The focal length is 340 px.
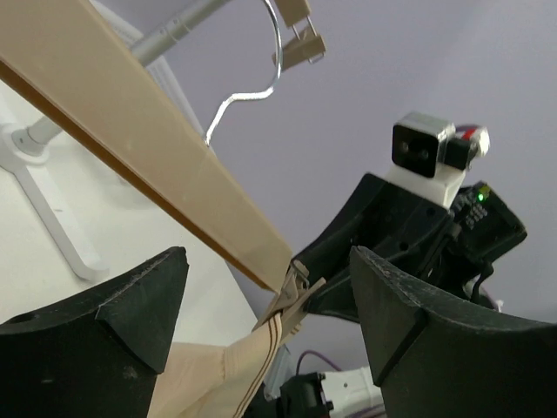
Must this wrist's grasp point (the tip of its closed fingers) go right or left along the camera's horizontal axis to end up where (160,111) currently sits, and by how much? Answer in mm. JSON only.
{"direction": "left", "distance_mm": 33}

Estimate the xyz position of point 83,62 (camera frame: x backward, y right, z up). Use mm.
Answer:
(-91, -53, 41)

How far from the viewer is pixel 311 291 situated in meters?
0.219

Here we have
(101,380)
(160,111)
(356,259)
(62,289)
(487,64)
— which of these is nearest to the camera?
(101,380)

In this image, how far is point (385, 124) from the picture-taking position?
749 mm

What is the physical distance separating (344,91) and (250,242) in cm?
67.7

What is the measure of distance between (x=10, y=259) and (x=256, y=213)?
0.328 metres

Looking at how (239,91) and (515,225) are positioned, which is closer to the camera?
(515,225)

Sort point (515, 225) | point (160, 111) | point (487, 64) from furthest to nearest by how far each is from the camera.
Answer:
point (487, 64) → point (515, 225) → point (160, 111)

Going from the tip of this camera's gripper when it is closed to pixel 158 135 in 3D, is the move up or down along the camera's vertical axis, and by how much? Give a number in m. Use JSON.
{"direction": "up", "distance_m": 0.042}

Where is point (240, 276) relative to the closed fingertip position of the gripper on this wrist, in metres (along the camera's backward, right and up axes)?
(-0.696, -0.094, -0.139)

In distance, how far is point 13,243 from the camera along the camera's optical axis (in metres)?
0.355

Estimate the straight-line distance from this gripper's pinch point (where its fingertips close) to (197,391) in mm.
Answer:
101

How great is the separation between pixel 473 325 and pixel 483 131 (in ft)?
0.841

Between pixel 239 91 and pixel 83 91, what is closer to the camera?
pixel 83 91

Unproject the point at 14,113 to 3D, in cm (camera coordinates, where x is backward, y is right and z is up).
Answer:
(-42.9, -33.9, 12.7)

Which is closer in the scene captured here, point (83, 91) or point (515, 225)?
point (83, 91)

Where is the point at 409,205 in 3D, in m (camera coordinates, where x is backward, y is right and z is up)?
(-0.257, 0.097, 0.006)

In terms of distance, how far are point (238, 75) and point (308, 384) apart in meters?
0.660

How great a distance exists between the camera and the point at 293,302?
0.218 m

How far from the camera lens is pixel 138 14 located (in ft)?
2.200

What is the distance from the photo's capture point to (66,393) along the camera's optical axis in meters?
0.068

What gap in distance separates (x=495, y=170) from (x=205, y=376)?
75.7 centimetres

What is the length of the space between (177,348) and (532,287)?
32.95 inches

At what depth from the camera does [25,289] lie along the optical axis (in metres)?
0.344

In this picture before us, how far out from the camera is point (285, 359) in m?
0.831

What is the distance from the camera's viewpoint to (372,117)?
751mm
